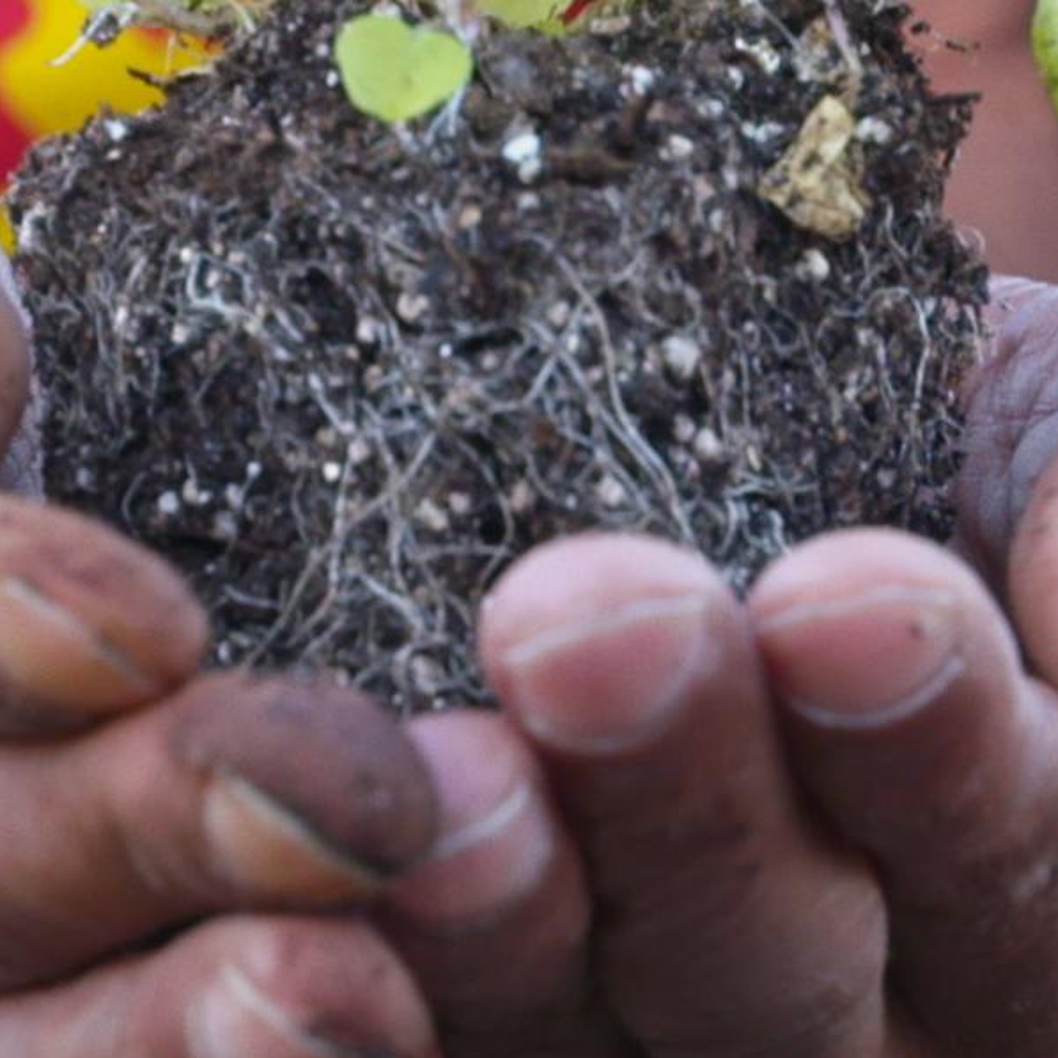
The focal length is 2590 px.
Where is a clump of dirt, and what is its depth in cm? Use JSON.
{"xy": [497, 314], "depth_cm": 18.4}
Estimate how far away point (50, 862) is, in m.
0.154
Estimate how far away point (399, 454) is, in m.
0.184
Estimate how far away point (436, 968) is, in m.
0.161
